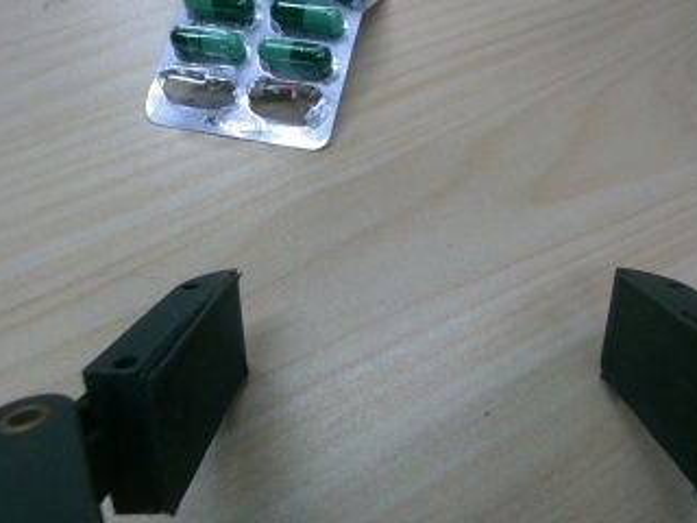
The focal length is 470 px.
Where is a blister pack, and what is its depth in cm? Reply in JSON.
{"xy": [249, 81], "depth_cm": 13.5}
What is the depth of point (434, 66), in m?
0.15
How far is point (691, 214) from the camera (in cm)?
12.4
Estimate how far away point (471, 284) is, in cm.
11.4
